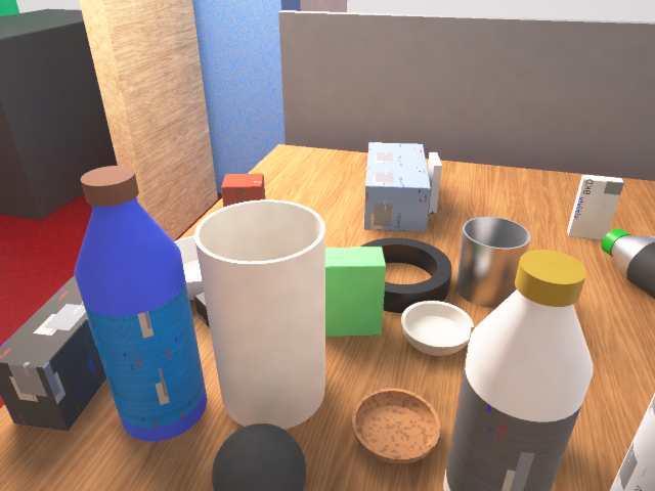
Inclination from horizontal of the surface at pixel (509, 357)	63 deg
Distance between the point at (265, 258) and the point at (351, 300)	94 millimeters
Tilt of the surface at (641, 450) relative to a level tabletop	90 deg
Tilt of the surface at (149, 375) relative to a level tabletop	90 deg
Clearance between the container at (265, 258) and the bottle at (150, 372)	11 millimeters
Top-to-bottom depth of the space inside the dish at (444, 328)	12 millimeters
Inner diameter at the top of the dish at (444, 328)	57 millimeters
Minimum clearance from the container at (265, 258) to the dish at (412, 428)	30 millimeters
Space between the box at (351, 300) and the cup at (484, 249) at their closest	89 millimeters
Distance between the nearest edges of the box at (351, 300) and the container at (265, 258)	29 millimeters
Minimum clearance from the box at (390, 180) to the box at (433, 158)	4 millimeters
